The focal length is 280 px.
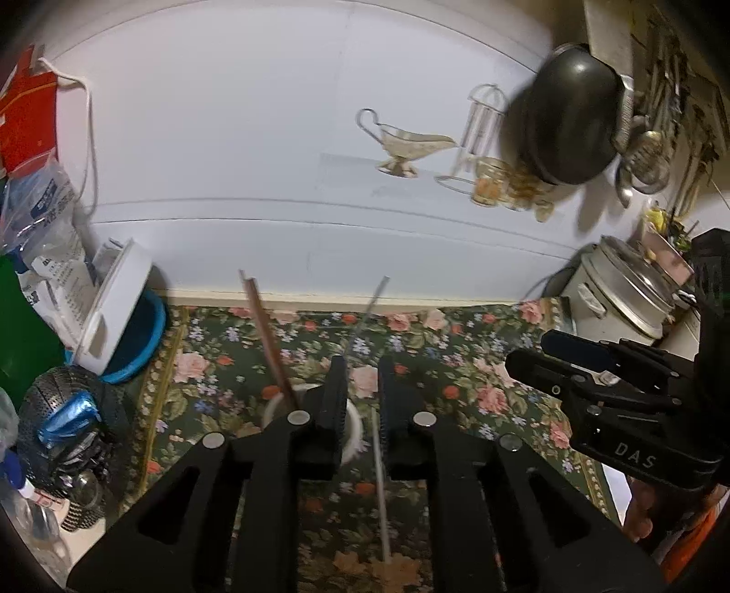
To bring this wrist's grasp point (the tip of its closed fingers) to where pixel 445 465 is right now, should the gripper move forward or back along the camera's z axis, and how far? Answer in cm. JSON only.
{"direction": "back", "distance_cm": 7.2}

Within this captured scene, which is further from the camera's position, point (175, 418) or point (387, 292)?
point (387, 292)

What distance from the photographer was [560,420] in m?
0.384

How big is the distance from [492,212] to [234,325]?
449mm

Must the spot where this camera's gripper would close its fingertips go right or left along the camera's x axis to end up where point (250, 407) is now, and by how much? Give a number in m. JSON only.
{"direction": "left", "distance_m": 0.150}

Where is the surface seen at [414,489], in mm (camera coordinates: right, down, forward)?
(60, 241, 280)

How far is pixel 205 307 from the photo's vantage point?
1.327ft

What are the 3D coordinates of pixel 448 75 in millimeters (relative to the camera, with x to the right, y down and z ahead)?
(100, -264, 252)

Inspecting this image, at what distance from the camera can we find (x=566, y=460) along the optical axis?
12.61 inches

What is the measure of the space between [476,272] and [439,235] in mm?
122

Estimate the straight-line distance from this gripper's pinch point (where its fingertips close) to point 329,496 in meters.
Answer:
0.238

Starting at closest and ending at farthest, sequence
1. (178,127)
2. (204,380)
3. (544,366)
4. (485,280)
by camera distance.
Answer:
1. (544,366)
2. (178,127)
3. (204,380)
4. (485,280)

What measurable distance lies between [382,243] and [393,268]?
5.2 cm

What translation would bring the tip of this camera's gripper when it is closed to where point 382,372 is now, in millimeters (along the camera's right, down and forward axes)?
(7, -5, -27)

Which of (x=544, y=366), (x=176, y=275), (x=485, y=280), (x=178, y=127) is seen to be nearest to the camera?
(x=544, y=366)

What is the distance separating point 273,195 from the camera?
0.327m

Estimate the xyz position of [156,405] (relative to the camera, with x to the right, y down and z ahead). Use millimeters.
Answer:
(-281, 150, 277)

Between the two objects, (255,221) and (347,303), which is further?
(347,303)

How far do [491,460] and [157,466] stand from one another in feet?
1.197

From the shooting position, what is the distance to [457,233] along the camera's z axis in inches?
16.37

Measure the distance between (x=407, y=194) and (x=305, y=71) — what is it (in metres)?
0.208

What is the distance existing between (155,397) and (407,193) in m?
0.449

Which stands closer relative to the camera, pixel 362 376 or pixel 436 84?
pixel 436 84

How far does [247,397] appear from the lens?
33.2cm

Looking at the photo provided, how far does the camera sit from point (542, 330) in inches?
17.71

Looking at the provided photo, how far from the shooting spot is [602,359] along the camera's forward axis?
0.395 ft

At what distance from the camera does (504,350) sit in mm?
483
